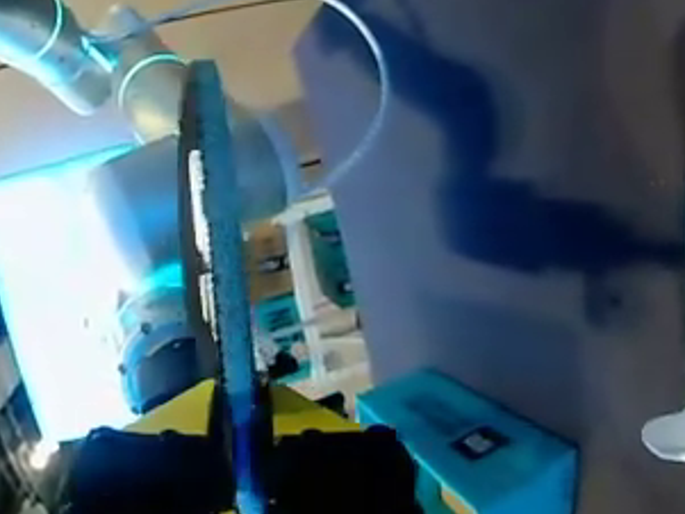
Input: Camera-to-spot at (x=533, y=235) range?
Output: 0.474m
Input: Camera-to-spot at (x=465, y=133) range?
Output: 0.531m
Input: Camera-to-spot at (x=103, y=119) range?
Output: 1.812m
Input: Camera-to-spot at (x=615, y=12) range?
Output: 0.287m
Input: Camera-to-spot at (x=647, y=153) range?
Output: 0.311m
